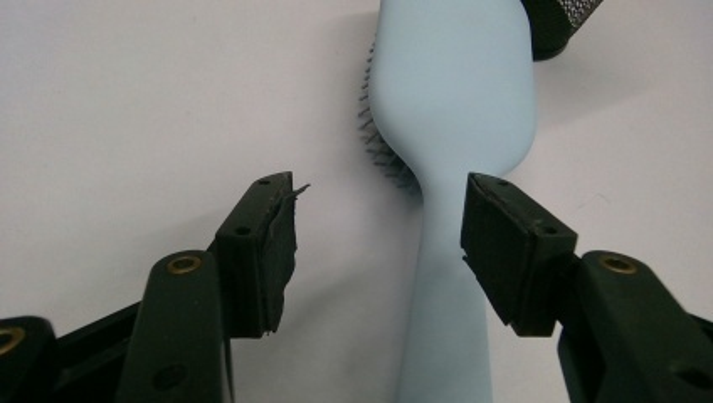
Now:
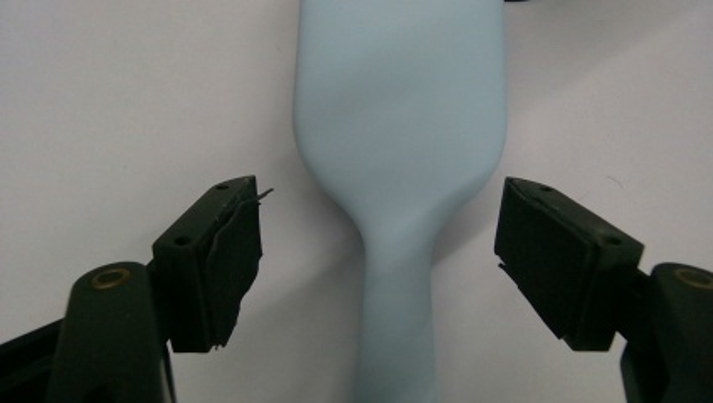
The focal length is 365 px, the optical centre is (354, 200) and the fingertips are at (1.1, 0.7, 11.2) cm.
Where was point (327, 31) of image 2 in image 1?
[401, 21]
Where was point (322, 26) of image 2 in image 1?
[397, 17]
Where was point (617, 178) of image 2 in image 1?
[605, 197]
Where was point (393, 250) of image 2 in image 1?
[451, 192]
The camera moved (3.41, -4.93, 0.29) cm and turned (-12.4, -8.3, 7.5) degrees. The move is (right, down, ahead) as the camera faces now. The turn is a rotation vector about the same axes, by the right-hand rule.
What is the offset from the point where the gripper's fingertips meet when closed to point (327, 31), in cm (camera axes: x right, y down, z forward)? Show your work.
Match in image 1: (401, 21)
Lens distortion: small
With the camera's turn undone = (401, 21) rotated by (12.4, 8.3, -7.5) degrees = (433, -107)
Disparity in y = -107 - 31 = -138 px
Pixels from centre = -107 - 200 = -307 px
Depth = (focal length * move down - pixels from centre * move ahead) / disparity = (365 * (-4.93) - (-307) * 0.29) / (-138) = (-1799.45 - (-89.03)) / (-138) = -1710.42 / (-138) = 12.4 cm
Right of the camera = (x - centre x) * depth / focal length = (327 - 354) * 12.4 / 365 = -0.9 cm
Down from the camera = (y - centre y) * depth / focal length = (31 - 200) * 12.4 / 365 = -5.7 cm
Offset = (right, down, depth) - fingertips = (-0.9, -5.7, 12.4) - (1.1, 0.7, 11.2) = (-2.0, -6.4, 1.2) cm
Between the fingers? no
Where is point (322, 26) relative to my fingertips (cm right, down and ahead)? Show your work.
Match in image 1: (397, 17)
Lens distortion: small
With the camera's turn undone = (397, 17) rotated by (12.4, 8.3, -7.5) degrees = (428, -111)
Disparity in y = -111 - 26 = -137 px
Pixels from centre = -111 - 200 = -311 px
Depth = (focal length * move down - pixels from centre * move ahead) / disparity = (365 * (-4.93) - (-311) * 0.29) / (-137) = (-1799.45 - (-90.19)) / (-137) = -1709.26 / (-137) = 12.5 cm
Right of the camera = (x - centre x) * depth / focal length = (322 - 354) * 12.5 / 365 = -1.1 cm
Down from the camera = (y - centre y) * depth / focal length = (26 - 200) * 12.5 / 365 = -6.0 cm
Offset = (right, down, depth) - fingertips = (-1.1, -6.0, 12.5) - (1.1, 0.7, 11.2) = (-2.2, -6.7, 1.3) cm
Between the fingers? no
